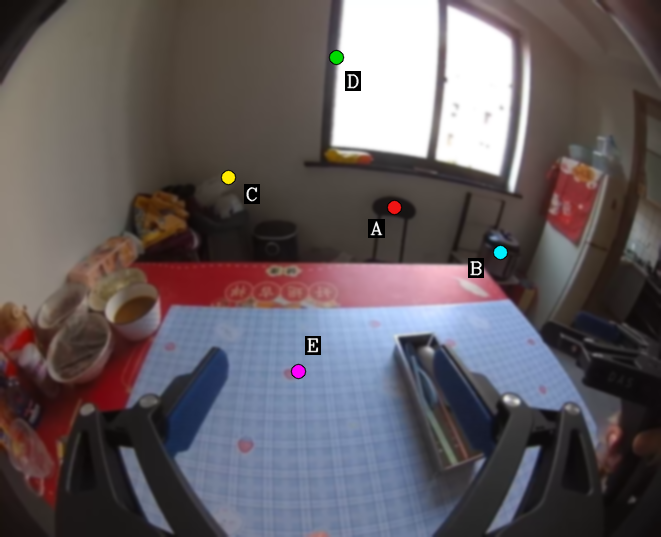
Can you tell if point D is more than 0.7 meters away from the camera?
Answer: Yes.
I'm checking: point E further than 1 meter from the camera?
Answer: No.
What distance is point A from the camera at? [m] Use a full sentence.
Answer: The camera is separated from point A by 1.336 meters.
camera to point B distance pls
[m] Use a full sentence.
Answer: The camera sees point B at a depth of 1.224 meters.
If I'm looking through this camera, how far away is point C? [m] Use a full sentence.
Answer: Looking through the camera, point C is about 1.082 meters away.
